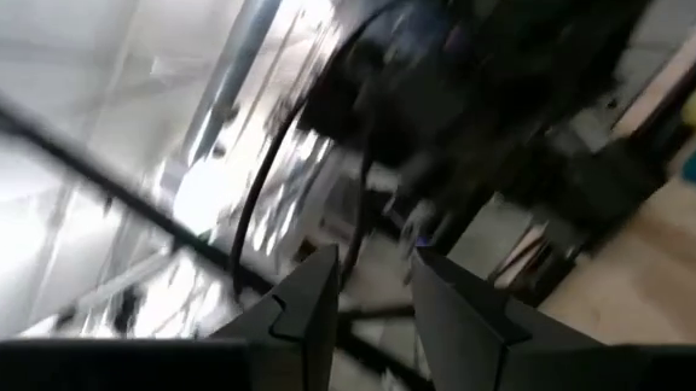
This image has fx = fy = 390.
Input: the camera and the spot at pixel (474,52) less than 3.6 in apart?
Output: Nope
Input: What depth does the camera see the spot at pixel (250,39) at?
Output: 130.2 in
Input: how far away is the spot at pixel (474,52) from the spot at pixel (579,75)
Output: 2.2 in
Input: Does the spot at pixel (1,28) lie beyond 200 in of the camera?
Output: Nope
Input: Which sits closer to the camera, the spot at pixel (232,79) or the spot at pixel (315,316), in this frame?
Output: The spot at pixel (315,316)
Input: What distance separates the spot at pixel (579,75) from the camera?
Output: 8.2 in
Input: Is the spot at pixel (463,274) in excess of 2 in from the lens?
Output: Yep
